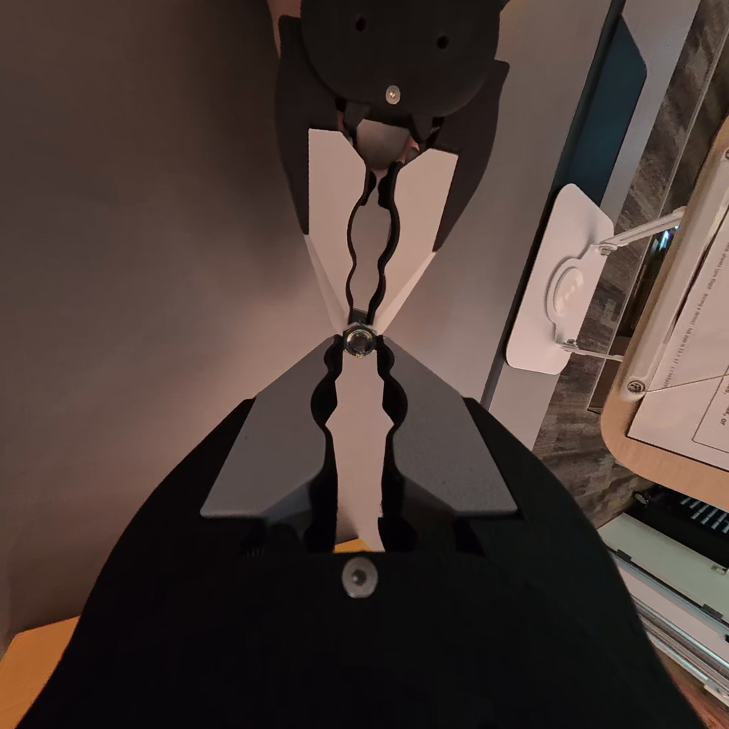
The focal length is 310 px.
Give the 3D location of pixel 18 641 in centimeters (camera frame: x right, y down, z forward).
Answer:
(-21.5, 17.3, 19.0)

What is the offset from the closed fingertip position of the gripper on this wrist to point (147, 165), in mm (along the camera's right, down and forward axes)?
(-119, -95, 17)

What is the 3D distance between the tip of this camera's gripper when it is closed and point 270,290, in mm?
103

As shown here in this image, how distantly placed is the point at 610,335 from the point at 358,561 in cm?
282.8

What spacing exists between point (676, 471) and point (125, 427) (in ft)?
1.416

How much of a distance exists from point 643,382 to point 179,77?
15.46 inches

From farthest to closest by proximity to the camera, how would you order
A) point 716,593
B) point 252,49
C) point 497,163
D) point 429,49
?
1. point 716,593
2. point 497,163
3. point 252,49
4. point 429,49

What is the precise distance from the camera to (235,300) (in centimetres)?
21.1

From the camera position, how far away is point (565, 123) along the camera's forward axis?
0.330 metres

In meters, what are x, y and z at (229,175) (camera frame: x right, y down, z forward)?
(-0.083, -0.117, 0.189)

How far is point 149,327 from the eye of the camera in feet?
0.623

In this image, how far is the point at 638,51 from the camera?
0.359 m

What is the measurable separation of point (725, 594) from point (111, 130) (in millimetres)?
4885

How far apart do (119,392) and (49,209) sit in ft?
0.338

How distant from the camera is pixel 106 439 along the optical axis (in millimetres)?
194

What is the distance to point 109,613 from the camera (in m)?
0.049

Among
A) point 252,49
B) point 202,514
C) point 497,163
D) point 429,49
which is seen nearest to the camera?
point 202,514

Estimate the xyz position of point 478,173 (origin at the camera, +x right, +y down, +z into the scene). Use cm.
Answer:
(5.0, -8.5, 13.6)

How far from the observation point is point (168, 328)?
0.640 feet

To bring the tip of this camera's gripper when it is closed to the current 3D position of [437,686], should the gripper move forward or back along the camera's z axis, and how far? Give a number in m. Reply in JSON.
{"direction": "back", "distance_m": 0.113}

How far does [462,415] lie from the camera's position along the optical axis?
8.7 cm

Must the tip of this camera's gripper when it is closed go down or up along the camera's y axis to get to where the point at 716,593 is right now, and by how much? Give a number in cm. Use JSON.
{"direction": "down", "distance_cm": 211.0}

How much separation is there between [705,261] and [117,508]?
0.484m

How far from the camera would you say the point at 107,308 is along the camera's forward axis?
177 mm

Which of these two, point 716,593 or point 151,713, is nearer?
point 151,713

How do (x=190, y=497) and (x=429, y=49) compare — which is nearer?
(x=190, y=497)

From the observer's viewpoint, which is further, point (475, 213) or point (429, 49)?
point (475, 213)
